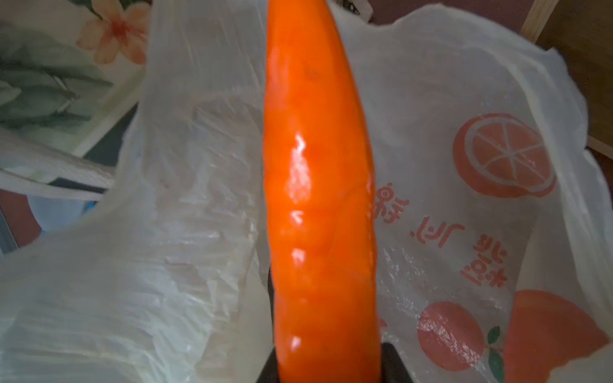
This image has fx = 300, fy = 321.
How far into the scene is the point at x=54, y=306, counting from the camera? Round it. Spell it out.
Ten centimetres
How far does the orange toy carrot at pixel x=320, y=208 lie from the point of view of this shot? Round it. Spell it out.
Six centimetres
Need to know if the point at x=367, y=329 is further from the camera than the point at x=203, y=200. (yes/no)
No
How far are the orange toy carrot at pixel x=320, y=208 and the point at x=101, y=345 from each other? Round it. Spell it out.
Ten centimetres
